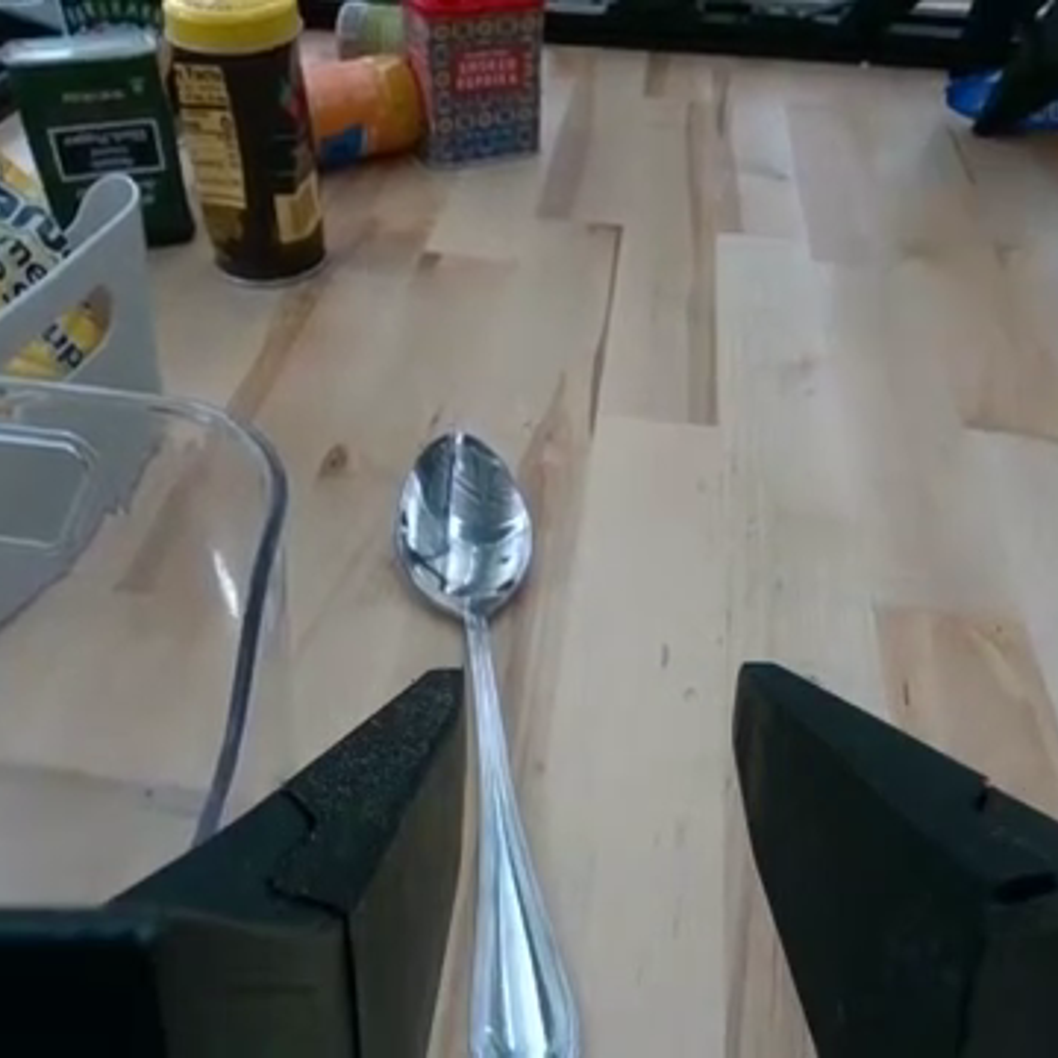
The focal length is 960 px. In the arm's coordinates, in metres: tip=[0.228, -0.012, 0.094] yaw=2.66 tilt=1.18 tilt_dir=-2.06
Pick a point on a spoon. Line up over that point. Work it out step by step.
Spoon: pixel (471, 589)
Where the gripper would land: (559, 1057)
Gap right in the image ≈ -0.021 m
Gap up in the image ≈ 0.116 m
Image right, in the arm's axes = (cos(yaw), sin(yaw)) = (cos(2.66), sin(2.66)) = (-0.886, 0.463)
Image up, in the arm's axes = (-sin(yaw), cos(yaw)) = (-0.463, -0.886)
Move = gap right × image right + gap up × image up = -0.021 × (-0.886, 0.463) + 0.116 × (-0.463, -0.886) = (-0.035, -0.112) m
Goal = tip + move = (0.228, -0.012) + (-0.035, -0.112) = (0.193, -0.124) m
Length of the move = √((-0.035)² + (-0.112)²) = 0.117 m
Lined up to begin with (within 0.02 m)? 0.117 ≥ 0.02, so no
